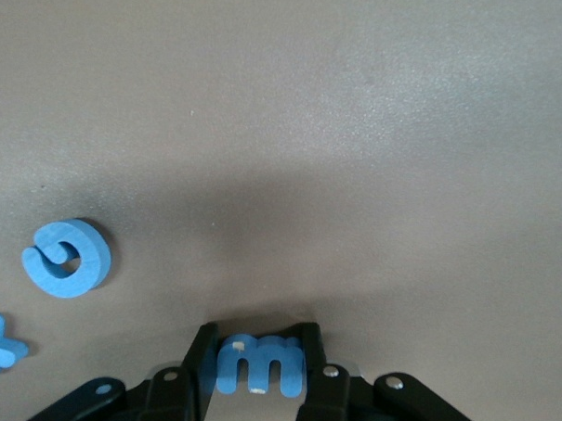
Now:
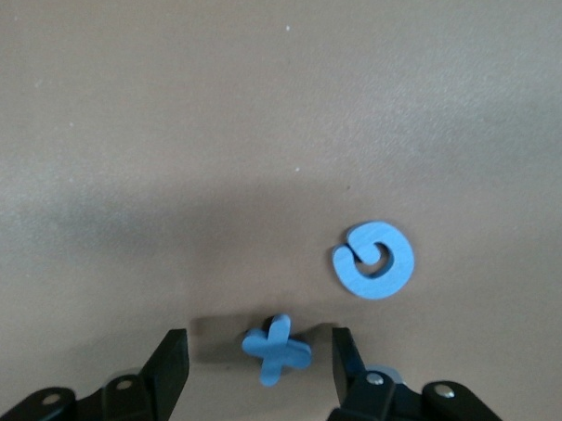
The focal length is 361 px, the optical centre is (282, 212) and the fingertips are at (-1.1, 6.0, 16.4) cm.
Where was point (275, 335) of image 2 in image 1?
out of view
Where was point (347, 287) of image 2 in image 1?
[40, 286]
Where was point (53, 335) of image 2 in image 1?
out of view
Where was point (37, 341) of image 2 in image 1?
out of view
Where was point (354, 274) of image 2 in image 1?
[44, 273]
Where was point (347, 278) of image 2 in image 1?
[38, 278]
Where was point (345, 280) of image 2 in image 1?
[36, 280]
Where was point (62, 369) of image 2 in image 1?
out of view
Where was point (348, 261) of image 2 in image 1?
[36, 260]
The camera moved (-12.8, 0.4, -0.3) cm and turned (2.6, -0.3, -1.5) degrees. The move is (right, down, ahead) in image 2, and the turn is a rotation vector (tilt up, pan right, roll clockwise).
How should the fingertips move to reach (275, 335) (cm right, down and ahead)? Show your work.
Same point in image 1: out of view, so can't triangulate
Estimated depth ≈ 15.3 cm
Right of the camera = (x − centre x) × depth / focal length = (275 − 282) × 15.3 / 361 = -0.3 cm
Down from the camera = (y − centre y) × depth / focal length = (335 − 212) × 15.3 / 361 = 5.2 cm
Offset = (right, down, depth) − fingertips = (-0.3, 5.2, 15.3) − (-1.1, 6.0, 16.4) = (0.8, -0.8, -1.1) cm
Between the fingers? yes
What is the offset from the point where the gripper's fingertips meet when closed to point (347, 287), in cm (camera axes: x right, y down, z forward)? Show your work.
Same point in image 1: (40, 286)
Lens distortion: small
Corrected for the turn = (40, 286) rotated by (-2.6, 0.3, 1.5) degrees = (38, 297)
Parallax in x = 38 − 347 = -309 px
Pixels from centre = 38 − 282 = -244 px
Depth = (focal length × move right − pixels from centre × move ahead) / parallax = (361 × (-12.8) − (-244) × (-0.3)) / (-309) = (-4620.8 − 73.2) / (-309) = -4694 / (-309) = 15.2 cm
Right of the camera = (x − centre x) × depth / focal length = (347 − 282) × 15.2 / 361 = 2.7 cm
Down from the camera = (y − centre y) × depth / focal length = (287 − 212) × 15.2 / 361 = 3.2 cm
Offset = (right, down, depth) − fingertips = (2.7, 3.2, 15.2) − (-1.1, 6.0, 16.4) = (3.8, -2.8, -1.2) cm
Between the fingers? no
